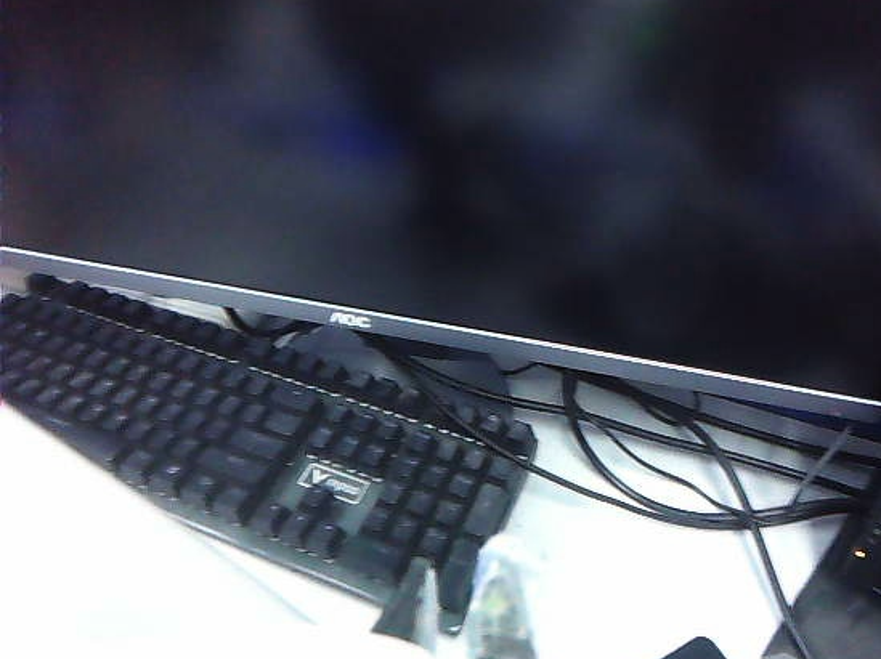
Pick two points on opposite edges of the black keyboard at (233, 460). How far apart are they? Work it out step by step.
Real size ≈ 13.7 cm
Opposite edges: (205, 531), (279, 347)
Apparent size = sqrt((279 - 205)^2 + (531 - 347)^2) = 198 px
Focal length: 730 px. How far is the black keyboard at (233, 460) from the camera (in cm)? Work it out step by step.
Distance = focal length * real size / apparent size = 730 * 13.7 / 198 = 50.5 cm
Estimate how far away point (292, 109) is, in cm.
36.2
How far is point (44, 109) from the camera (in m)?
0.388
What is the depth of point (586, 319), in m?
0.407
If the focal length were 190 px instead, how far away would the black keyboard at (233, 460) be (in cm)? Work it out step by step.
Distance = focal length * real size / apparent size = 190 * 13.7 / 198 = 13.1 cm
